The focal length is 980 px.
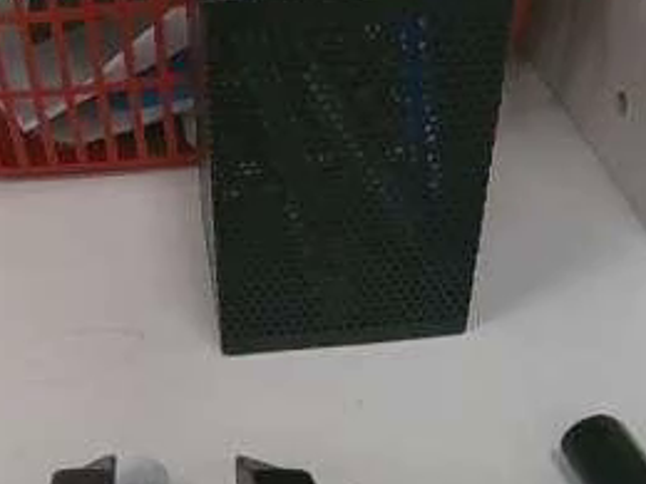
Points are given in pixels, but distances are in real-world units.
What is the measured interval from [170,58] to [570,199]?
0.143 m

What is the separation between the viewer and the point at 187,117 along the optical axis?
0.348m

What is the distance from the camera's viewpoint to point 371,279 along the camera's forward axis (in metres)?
0.274

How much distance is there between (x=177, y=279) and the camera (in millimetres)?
310

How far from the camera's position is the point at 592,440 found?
24.7 cm

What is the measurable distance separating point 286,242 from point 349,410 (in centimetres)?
4.9

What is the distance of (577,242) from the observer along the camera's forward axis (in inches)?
12.98

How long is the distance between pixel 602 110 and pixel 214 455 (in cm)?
19.2

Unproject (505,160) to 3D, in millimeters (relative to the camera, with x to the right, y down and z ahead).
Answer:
(63, -29, 366)

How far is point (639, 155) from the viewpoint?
337 millimetres

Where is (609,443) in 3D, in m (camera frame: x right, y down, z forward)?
(0.066, 0.048, 0.246)

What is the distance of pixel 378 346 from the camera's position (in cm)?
28.8

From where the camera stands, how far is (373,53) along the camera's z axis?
0.761ft

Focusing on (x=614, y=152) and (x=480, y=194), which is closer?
(x=480, y=194)

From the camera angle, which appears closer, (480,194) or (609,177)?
(480,194)

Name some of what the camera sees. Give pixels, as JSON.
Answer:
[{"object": "mesh pen cup", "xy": [344, 140]}]

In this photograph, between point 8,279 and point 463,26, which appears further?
point 8,279

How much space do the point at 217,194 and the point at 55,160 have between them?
121 mm
